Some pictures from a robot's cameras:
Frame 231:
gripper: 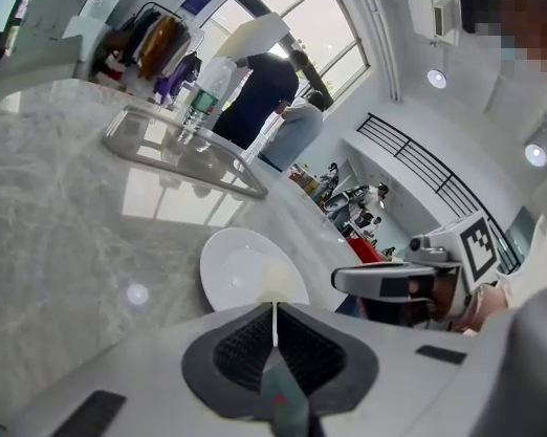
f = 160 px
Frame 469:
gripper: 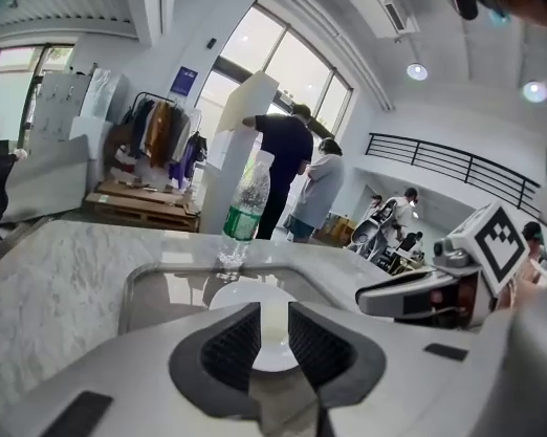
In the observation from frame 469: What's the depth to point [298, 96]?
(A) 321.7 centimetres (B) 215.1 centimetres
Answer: (A)
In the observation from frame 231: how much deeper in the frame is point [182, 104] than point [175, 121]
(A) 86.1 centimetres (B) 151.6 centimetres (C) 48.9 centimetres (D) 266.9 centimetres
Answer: (B)
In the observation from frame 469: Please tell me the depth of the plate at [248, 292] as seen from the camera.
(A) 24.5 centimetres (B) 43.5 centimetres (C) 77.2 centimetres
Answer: (A)
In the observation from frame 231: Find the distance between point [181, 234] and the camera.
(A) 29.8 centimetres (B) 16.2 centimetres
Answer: (B)
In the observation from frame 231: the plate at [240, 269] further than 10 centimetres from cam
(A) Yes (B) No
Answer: (A)
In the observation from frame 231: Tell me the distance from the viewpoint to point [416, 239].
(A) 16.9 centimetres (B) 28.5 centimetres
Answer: (A)
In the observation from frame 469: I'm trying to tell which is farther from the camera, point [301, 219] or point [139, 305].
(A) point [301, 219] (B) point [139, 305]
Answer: (A)
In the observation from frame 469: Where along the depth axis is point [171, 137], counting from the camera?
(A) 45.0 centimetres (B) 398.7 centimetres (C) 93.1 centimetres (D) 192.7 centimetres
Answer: (D)
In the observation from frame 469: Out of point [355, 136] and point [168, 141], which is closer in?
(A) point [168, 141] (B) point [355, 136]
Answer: (A)
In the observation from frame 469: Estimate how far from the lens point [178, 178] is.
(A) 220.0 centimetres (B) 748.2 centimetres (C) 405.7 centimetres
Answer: (A)
